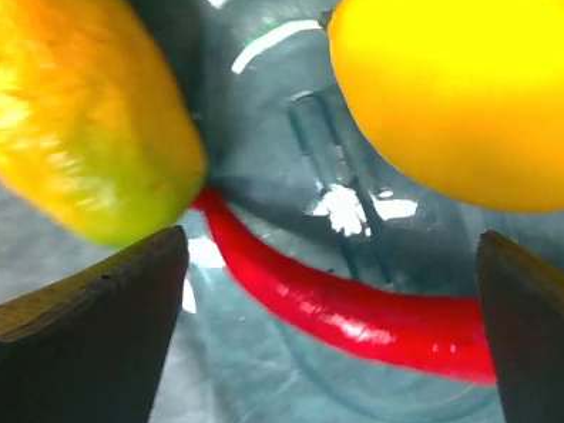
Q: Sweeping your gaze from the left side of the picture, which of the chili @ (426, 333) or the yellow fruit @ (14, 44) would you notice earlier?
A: The yellow fruit
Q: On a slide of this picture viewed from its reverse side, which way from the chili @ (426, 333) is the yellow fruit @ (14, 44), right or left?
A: Right
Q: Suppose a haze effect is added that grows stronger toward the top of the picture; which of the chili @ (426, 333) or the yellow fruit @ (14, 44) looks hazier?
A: The yellow fruit
